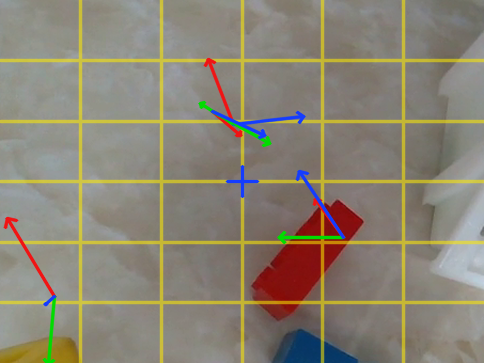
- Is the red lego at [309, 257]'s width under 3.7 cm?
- yep
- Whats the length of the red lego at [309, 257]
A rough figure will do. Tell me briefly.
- Around 7 cm, longest side.
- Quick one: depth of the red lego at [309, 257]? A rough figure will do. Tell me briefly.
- Roughly 21 cm from the viewpoint.
